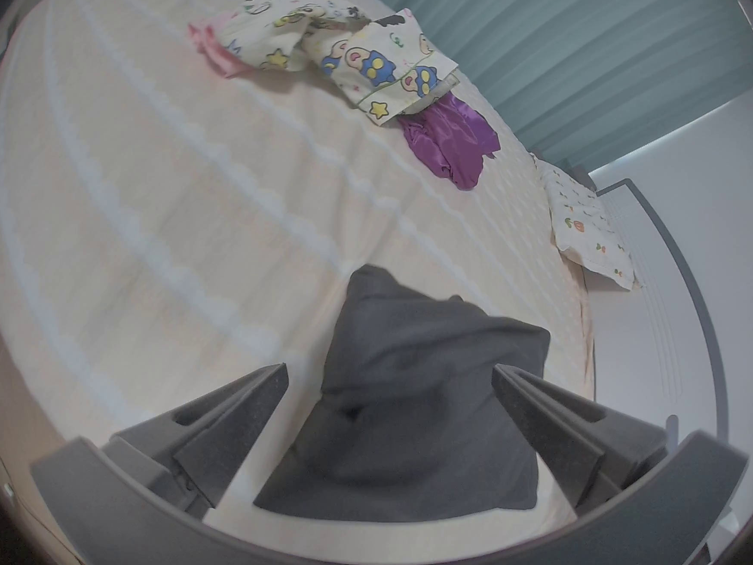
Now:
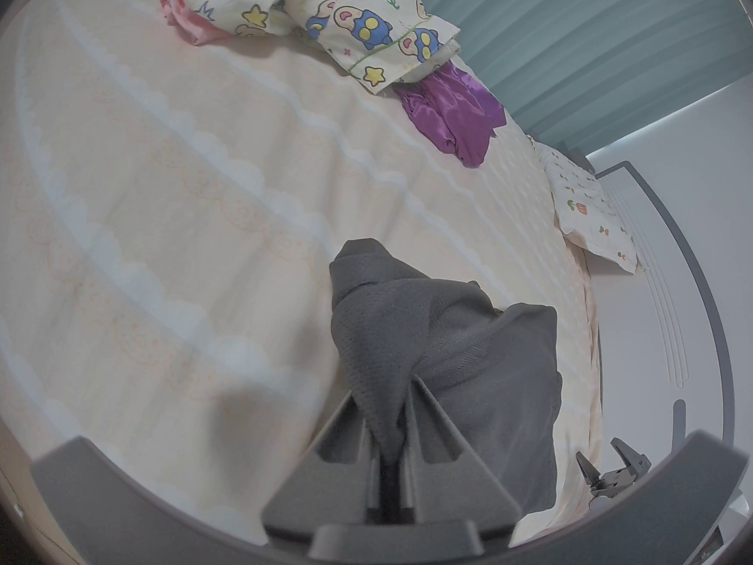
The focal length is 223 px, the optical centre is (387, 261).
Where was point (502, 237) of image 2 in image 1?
[490, 255]
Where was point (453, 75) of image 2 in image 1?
[451, 106]
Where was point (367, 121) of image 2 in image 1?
[371, 153]
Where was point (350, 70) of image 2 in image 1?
[358, 104]
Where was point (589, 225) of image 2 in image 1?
[585, 242]
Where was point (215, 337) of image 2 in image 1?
[245, 324]
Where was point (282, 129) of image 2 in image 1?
[299, 162]
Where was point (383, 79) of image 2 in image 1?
[386, 112]
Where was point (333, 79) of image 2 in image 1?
[343, 112]
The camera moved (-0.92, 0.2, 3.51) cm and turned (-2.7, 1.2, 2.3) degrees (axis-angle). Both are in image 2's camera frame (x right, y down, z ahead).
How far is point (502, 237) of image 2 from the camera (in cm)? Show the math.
In image 1: (490, 255)
Lens distortion: too large to triangulate
Depth ≈ 27.8 cm
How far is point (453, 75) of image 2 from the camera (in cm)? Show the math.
In image 1: (451, 106)
Lens distortion: too large to triangulate
Depth ≈ 23.7 cm
